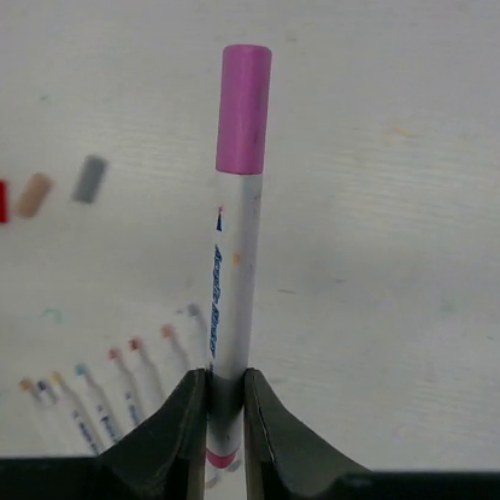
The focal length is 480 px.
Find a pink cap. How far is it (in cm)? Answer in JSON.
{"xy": [245, 60], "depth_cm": 11.1}
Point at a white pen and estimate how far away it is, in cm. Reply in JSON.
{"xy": [89, 390], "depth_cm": 33.6}
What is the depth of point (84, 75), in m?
0.307
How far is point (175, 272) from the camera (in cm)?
31.0
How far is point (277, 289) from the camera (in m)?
0.294
